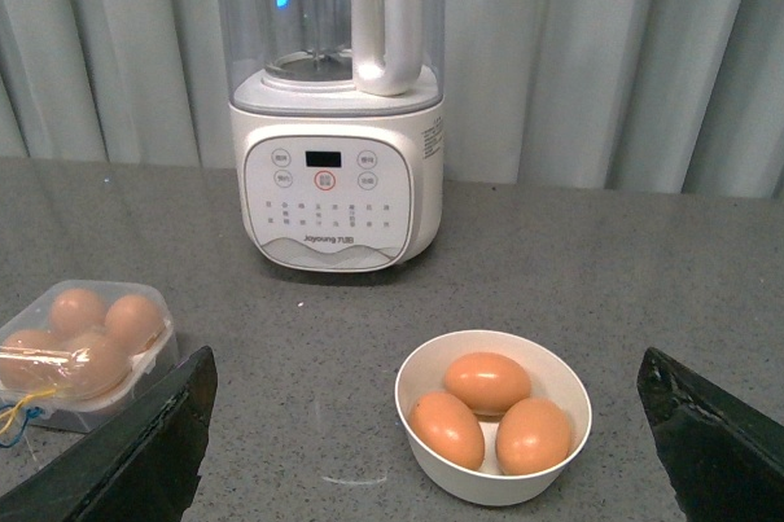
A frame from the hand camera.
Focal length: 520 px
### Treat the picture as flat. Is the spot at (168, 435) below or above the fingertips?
The spot at (168, 435) appears below the fingertips in the picture.

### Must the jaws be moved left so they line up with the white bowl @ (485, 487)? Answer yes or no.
no

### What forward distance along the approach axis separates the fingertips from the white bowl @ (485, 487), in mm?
Approximately 103 mm.

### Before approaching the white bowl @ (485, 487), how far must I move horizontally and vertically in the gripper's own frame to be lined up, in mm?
You'd move 52 mm to the right and 189 mm down.

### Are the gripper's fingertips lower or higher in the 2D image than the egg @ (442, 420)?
In the 2D image, the gripper's fingertips appear higher than the egg @ (442, 420).

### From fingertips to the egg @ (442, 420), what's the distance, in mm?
228 mm, roughly.

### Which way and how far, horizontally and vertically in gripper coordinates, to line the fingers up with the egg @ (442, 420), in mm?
The in-plane displacement from the gripper axis to the egg @ (442, 420) amounts to 32 mm to the right and 177 mm down.

